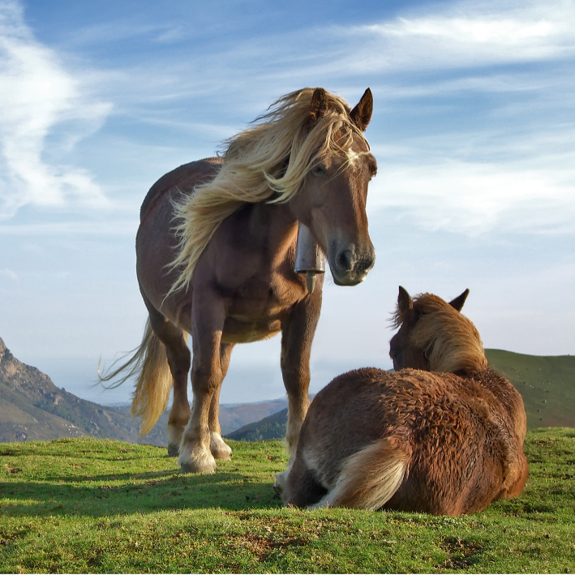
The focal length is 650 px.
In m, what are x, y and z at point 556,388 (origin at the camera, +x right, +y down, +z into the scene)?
(8.58, 3.20, 20.69)

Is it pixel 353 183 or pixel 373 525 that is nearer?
pixel 373 525

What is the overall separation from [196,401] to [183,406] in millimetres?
3058

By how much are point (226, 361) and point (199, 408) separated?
2865 millimetres

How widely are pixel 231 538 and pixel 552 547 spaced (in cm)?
222

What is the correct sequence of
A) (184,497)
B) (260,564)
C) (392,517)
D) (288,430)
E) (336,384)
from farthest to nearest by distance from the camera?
(288,430) > (184,497) > (336,384) > (392,517) > (260,564)

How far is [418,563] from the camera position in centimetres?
406

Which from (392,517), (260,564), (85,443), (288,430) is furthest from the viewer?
(85,443)

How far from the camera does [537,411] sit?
62.5 ft

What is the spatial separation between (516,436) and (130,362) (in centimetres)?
840

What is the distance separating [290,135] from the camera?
283 inches

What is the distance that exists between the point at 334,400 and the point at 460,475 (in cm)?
120

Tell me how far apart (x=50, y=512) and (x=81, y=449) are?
19.8ft

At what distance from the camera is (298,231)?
7.75 meters

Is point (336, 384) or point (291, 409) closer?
point (336, 384)

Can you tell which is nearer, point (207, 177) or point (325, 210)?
point (325, 210)

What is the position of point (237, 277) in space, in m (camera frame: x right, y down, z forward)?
(-0.62, -0.12, 7.95)

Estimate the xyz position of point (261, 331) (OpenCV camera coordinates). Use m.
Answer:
(-0.35, 0.59, 8.73)

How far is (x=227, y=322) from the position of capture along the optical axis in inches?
338

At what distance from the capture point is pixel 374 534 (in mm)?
4336

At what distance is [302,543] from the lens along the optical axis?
168 inches

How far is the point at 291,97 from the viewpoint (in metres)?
7.55

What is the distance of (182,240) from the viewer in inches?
342
